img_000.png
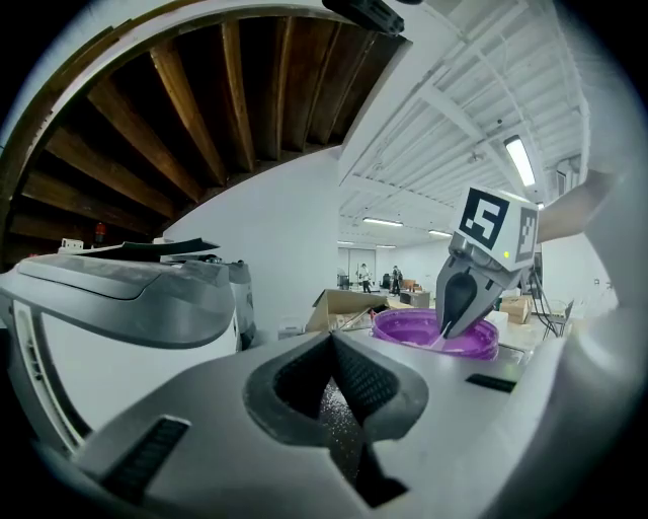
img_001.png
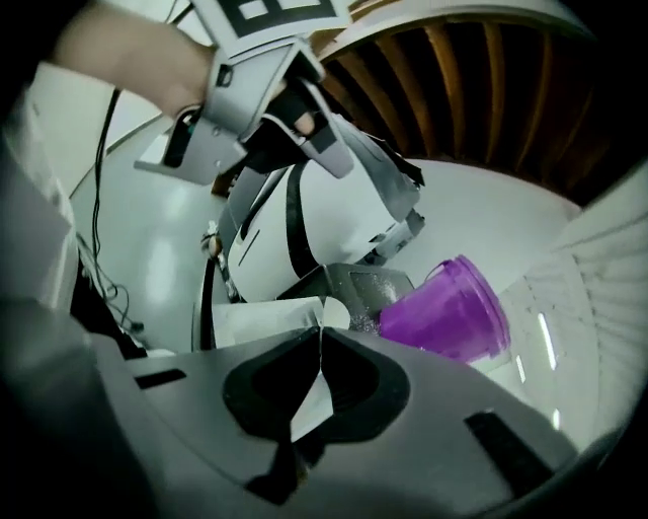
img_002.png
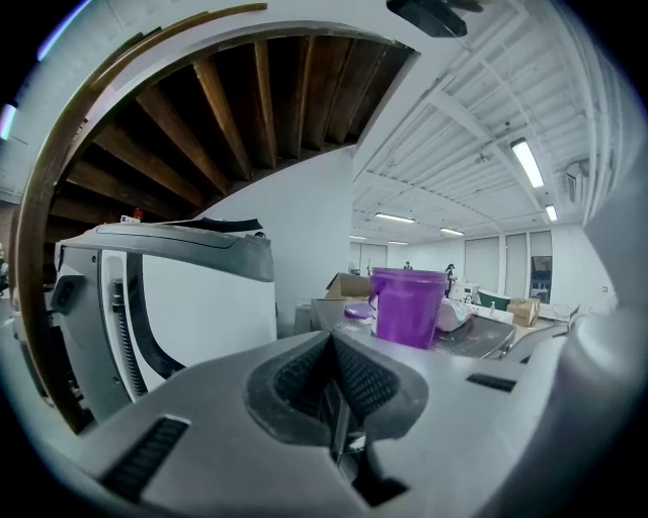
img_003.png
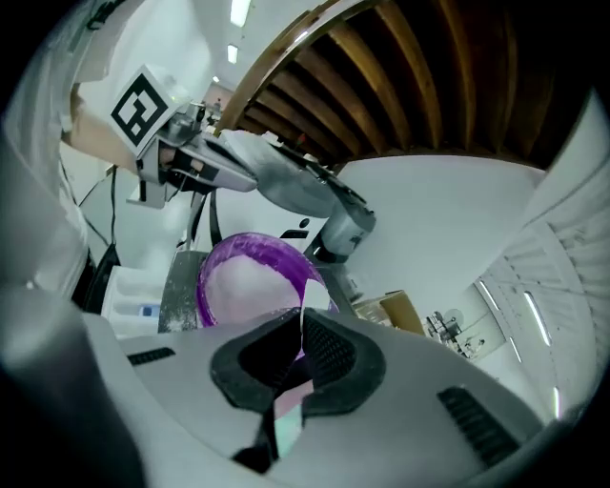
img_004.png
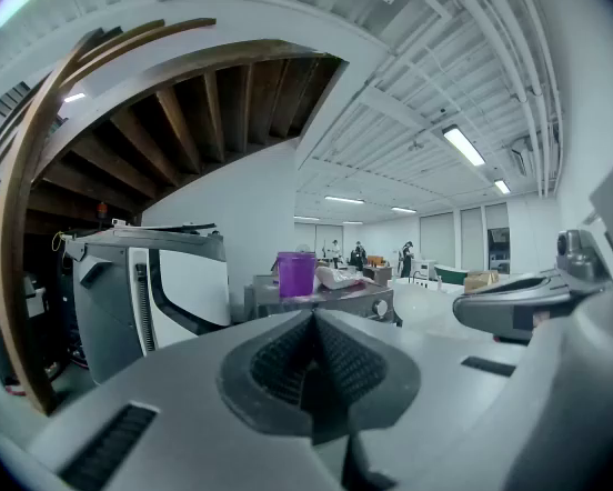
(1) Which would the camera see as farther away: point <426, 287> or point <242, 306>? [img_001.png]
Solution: point <426, 287>
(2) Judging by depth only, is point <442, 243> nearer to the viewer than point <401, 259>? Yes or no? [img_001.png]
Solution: yes
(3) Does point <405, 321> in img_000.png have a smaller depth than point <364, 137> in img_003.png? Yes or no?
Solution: yes
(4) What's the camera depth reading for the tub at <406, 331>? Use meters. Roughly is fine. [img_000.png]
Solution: 0.24
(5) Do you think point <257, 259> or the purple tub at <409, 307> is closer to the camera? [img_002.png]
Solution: purple tub at <409, 307>
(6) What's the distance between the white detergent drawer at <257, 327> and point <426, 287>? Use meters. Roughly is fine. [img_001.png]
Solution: 0.24
